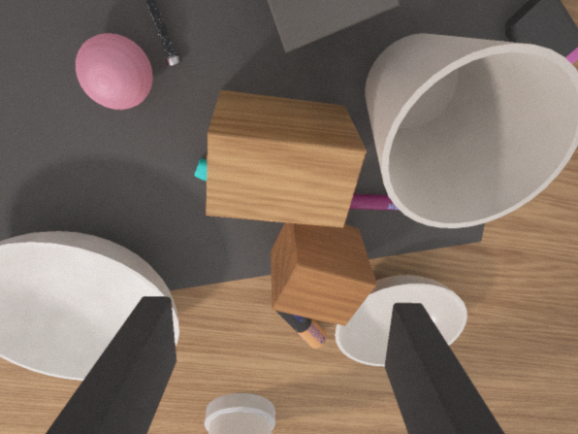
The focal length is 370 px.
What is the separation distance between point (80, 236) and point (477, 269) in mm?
338

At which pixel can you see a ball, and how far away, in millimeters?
(113, 71), 192 millimeters

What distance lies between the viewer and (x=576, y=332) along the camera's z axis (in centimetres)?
41.6

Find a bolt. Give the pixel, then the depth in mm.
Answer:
[161, 28], 209 mm

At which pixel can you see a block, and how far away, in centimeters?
(281, 160), 19.4 centimeters

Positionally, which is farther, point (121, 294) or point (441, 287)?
point (121, 294)

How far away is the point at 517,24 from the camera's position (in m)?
0.21

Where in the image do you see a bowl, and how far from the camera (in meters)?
[51,298], 0.332 meters

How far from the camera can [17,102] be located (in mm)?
235

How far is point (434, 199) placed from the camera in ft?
0.67

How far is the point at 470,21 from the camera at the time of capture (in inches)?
8.77

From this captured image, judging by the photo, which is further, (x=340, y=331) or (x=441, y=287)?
(x=340, y=331)

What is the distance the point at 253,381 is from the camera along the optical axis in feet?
1.45

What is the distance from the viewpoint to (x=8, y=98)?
23.3cm

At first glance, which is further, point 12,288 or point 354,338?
point 354,338

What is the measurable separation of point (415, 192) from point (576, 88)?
79 mm

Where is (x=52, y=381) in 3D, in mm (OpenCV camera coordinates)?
(-274, 191, 422)

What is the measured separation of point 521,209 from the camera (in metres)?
0.31

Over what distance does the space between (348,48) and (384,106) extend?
7.1 centimetres

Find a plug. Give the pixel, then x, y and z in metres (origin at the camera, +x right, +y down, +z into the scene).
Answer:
(546,26), at (0.147, -0.109, 0.215)

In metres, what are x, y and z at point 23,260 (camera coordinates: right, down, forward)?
(-0.217, 0.036, 0.298)

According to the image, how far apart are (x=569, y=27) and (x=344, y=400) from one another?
44.6 centimetres

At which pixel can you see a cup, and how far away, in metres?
[471,124], 0.226 metres
